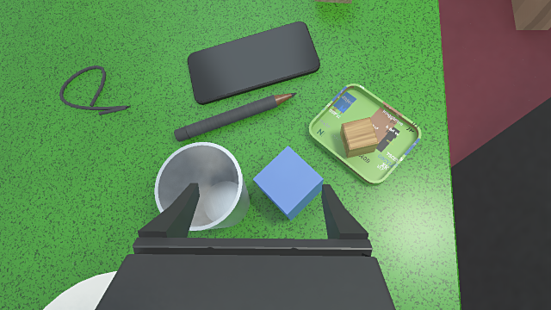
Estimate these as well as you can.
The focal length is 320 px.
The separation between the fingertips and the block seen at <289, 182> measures 11.1cm.
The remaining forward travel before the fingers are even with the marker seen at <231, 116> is 18.6cm.
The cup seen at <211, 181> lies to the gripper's left.
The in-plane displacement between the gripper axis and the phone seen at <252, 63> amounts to 2.1cm to the left and 2.7cm up.
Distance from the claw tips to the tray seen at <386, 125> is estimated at 21.5cm.
